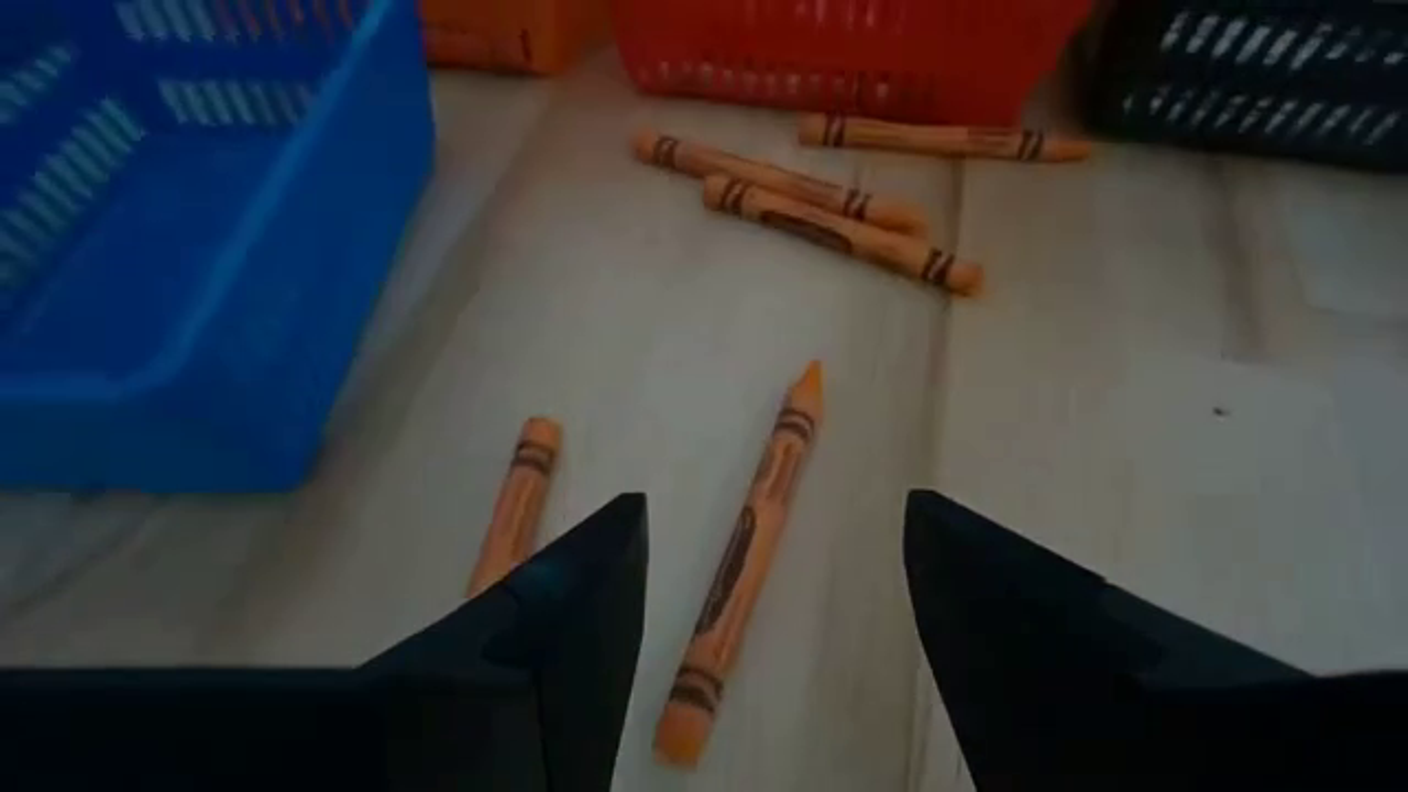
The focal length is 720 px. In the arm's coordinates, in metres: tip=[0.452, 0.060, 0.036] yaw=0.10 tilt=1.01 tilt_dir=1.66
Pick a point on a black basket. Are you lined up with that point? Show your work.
Black basket: pixel (1299, 89)
Going straight down, the gripper lands at: (762, 610)
Gap right in the picture ≈ 0.155 m
Gap up in the picture ≈ 0.138 m
Picture right, in the arm's axes = (cos(yaw), sin(yaw)) = (cos(0.10), sin(0.10)) = (0.995, 0.100)
Picture up, in the arm's axes = (-sin(yaw), cos(yaw)) = (-0.100, 0.995)
Move = gap right × picture right + gap up × picture up = 0.155 × (0.995, 0.100) + 0.138 × (-0.100, 0.995) = (0.140, 0.153) m
New position = tip + move = (0.452, 0.060) + (0.140, 0.153) = (0.592, 0.213) m
Distance to move = √(0.140² + 0.153²) = 0.207 m
Lined up (within 0.02 m)? 0.207 ≥ 0.02, so no
